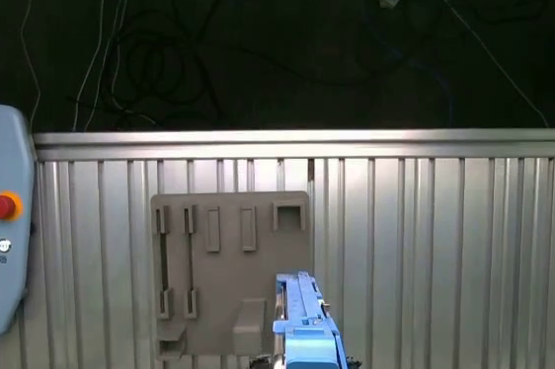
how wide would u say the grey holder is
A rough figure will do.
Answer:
Just about 202 millimetres.
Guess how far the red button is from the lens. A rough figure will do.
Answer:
That's 462 millimetres.
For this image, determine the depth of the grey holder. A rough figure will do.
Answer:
Around 510 millimetres.
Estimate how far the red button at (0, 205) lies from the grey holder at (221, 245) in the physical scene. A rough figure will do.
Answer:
Somewhere around 268 millimetres.
